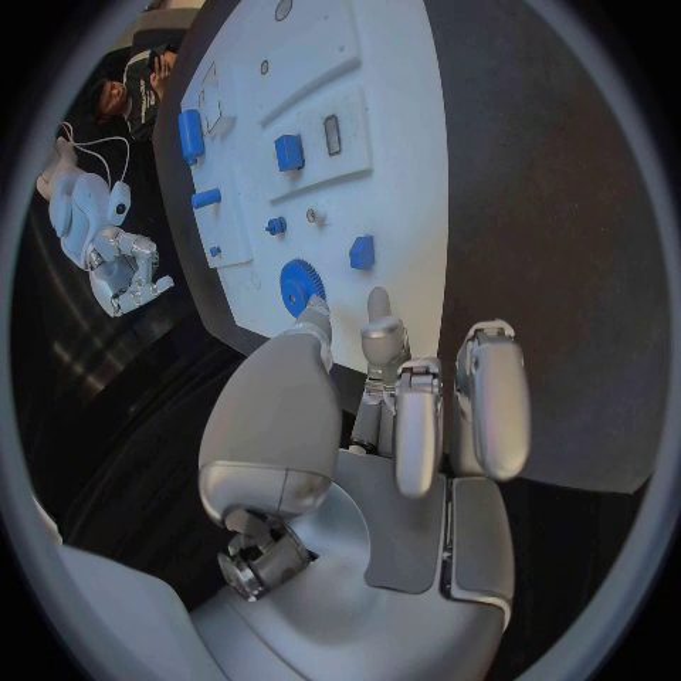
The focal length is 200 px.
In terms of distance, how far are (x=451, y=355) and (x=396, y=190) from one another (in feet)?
0.379

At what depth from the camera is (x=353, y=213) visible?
0.466 ft

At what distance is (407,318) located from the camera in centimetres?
15.9

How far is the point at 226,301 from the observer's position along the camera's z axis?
36.6cm

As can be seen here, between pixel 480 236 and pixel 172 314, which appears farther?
pixel 172 314

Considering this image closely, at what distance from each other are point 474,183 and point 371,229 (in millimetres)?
81

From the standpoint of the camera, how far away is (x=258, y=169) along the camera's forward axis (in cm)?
16.5

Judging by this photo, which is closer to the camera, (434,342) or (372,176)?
(372,176)

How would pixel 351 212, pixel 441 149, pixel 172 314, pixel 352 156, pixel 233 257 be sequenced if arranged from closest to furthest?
pixel 441 149
pixel 352 156
pixel 351 212
pixel 233 257
pixel 172 314

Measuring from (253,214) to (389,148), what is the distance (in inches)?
6.81

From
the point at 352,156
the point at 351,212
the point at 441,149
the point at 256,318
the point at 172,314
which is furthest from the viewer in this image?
the point at 172,314

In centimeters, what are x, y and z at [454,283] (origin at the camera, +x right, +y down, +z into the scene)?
(8.2, -3.4, 12.6)

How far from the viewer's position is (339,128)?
106 millimetres

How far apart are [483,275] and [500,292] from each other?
17mm

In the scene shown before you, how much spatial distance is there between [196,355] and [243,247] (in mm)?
1059

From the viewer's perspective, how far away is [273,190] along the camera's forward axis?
0.534 ft

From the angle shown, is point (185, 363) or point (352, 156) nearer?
point (352, 156)

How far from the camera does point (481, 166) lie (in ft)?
0.267

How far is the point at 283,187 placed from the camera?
15.6cm

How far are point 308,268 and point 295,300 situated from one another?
0.031 metres

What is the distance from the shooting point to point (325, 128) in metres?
0.110

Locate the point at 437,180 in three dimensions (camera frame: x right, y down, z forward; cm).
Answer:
(6.1, -8.4, 10.0)

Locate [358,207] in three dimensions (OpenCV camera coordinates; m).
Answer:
(0.012, -0.084, 0.138)
